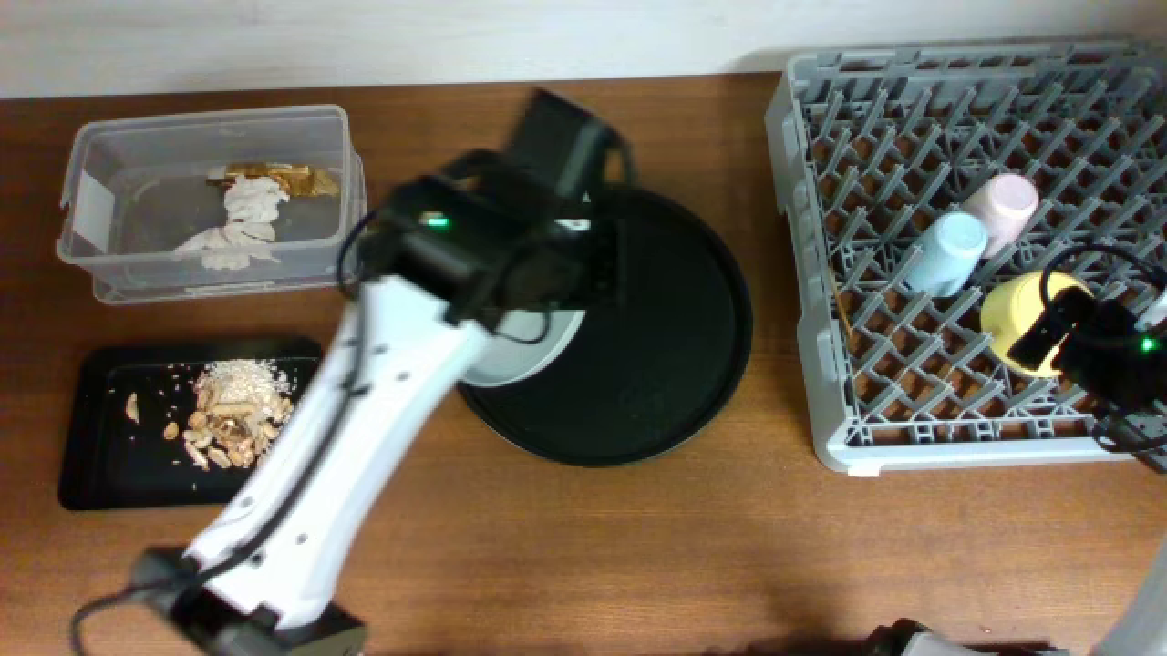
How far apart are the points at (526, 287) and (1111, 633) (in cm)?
35.0
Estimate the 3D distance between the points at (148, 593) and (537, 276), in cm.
24.6
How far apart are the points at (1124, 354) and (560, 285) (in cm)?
38.3
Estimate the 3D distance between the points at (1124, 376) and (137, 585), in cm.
60.3
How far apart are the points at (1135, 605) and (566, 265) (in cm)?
36.6
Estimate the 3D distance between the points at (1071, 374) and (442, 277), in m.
0.447
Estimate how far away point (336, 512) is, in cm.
40.3
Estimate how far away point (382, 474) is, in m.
0.434
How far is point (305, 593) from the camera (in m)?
0.399
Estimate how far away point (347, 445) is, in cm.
40.3
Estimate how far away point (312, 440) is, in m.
0.404
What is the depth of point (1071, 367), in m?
0.582
